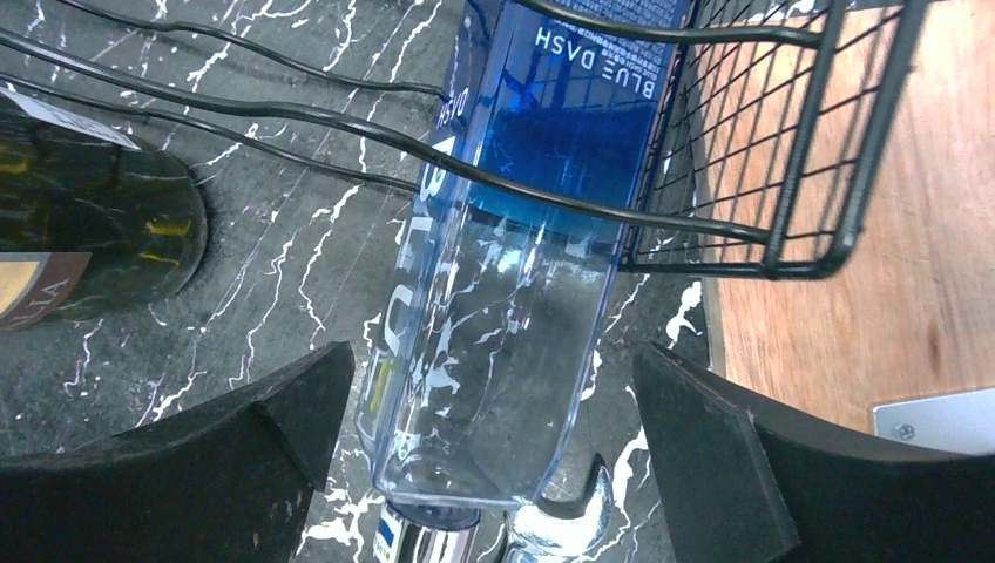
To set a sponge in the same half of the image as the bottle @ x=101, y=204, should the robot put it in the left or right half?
left
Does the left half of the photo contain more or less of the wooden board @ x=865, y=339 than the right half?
less
